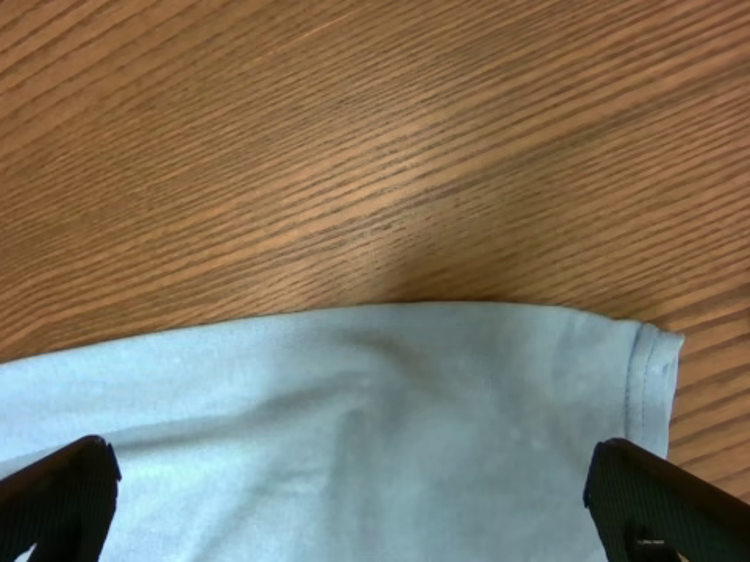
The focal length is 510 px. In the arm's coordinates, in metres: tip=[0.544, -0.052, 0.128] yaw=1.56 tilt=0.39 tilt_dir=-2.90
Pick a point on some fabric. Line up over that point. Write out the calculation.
Fabric: at (364, 431)
Spot straight below the gripper: (382, 342)
Error right in the picture ≈ -0.008 m
Error up in the picture ≈ -0.040 m
Picture right, in the arm's axes = (cos(yaw), sin(yaw)) = (cos(1.56), sin(1.56)) = (0.011, 1.000)
Picture up, in the arm's axes = (-sin(yaw), cos(yaw)) = (-1.000, 0.011)
Move = error right × picture right + error up × picture up = -0.008 × (0.011, 1.000) + (-0.040) × (-1.000, 0.011) = (0.040, -0.008) m
Goal = tip + move = (0.544, -0.052) + (0.040, -0.008) = (0.584, -0.060) m
Distance to move = √(0.040² + (-0.008)²) = 0.041 m
Lined up to begin with (within 0.02 m)? 0.041 ≥ 0.02, so no
